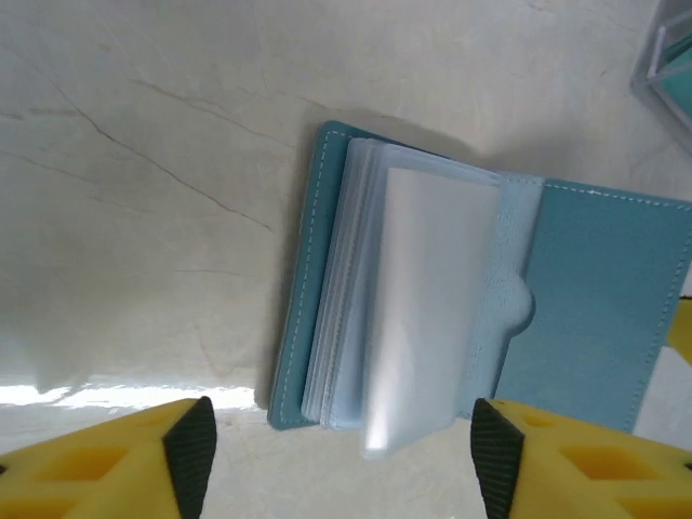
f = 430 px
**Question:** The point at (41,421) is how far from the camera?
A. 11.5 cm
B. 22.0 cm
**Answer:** A

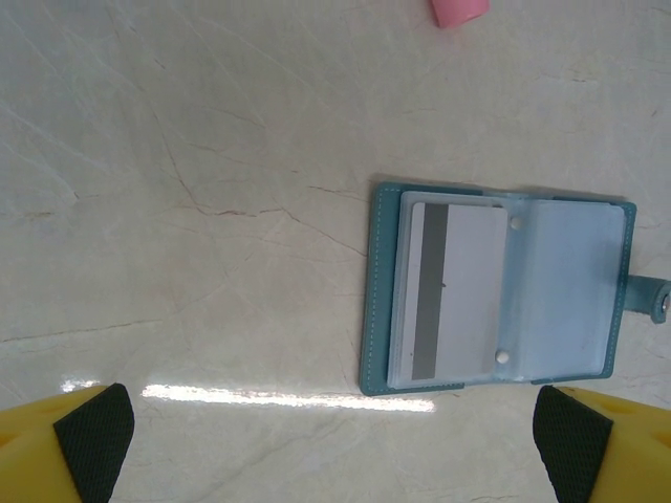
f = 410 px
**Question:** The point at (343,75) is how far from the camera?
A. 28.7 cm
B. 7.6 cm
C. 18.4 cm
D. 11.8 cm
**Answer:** C

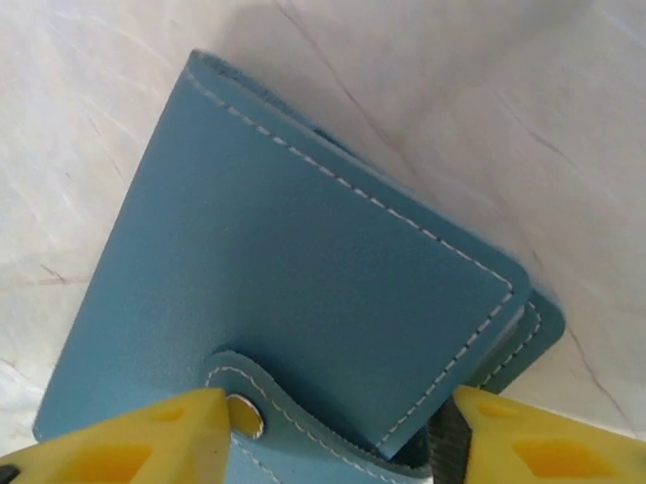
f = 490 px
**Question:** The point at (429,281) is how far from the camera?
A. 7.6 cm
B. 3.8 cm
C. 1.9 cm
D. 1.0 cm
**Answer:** A

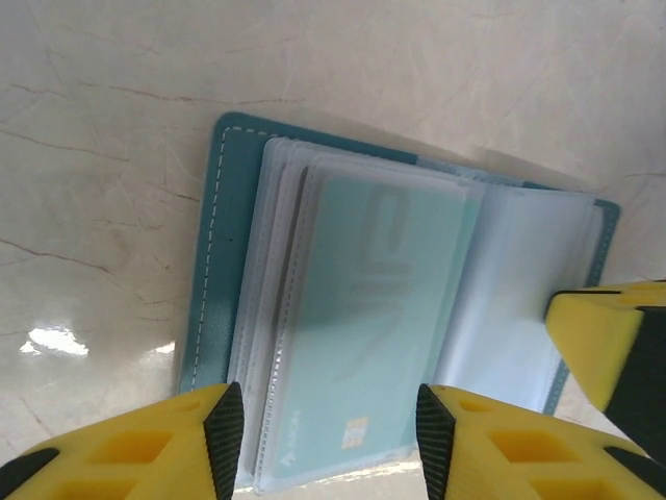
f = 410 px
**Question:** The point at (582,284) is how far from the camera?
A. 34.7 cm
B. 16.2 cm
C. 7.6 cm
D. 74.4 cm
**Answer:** B

